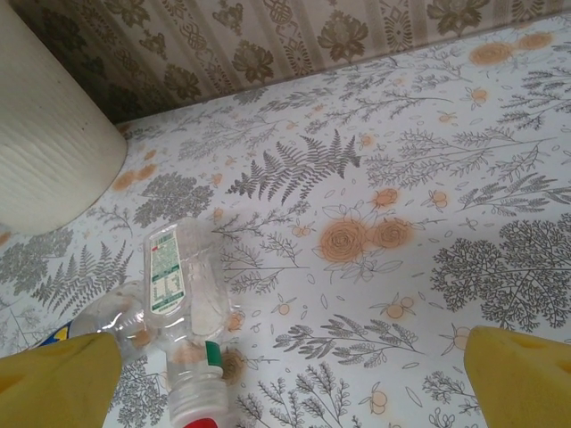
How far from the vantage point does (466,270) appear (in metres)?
0.25

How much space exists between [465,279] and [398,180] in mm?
110

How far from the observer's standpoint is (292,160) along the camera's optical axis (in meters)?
0.40

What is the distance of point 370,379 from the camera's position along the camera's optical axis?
234mm

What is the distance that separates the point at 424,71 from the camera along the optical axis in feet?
1.30

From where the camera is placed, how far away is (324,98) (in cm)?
44.0

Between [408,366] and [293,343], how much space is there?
86 mm

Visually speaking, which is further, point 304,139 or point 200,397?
point 304,139

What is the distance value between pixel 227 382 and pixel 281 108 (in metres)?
0.34

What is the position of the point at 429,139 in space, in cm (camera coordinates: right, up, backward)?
(13.7, 7.2, -33.5)

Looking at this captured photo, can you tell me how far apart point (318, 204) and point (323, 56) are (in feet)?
0.88

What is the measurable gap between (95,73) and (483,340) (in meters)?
0.71

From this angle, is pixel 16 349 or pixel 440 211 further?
pixel 16 349

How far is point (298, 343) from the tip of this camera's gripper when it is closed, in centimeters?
18.7

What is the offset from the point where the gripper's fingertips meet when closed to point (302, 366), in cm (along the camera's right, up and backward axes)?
(1.0, -7.7, -16.4)

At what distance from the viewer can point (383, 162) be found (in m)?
0.34

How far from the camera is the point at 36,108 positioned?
0.42 meters

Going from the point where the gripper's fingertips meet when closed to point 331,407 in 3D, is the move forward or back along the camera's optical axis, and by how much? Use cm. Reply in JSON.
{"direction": "forward", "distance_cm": 14.0}

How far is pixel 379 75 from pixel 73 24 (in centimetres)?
47.8

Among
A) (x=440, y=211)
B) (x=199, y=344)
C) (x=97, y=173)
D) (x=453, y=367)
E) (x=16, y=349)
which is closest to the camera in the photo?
(x=453, y=367)

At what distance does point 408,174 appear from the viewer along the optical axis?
1.053 feet

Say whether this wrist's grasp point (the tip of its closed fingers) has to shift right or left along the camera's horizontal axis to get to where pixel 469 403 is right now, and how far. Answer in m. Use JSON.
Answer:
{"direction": "right", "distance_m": 0.107}

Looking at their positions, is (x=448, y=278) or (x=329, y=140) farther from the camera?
(x=329, y=140)

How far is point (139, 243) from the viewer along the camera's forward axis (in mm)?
415

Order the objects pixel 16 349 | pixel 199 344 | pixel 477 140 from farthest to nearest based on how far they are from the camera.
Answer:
pixel 16 349
pixel 477 140
pixel 199 344

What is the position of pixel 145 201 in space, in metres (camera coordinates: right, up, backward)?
(-0.190, 0.017, -0.463)

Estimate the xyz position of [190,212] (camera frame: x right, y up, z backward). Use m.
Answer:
(-0.115, 0.001, -0.412)
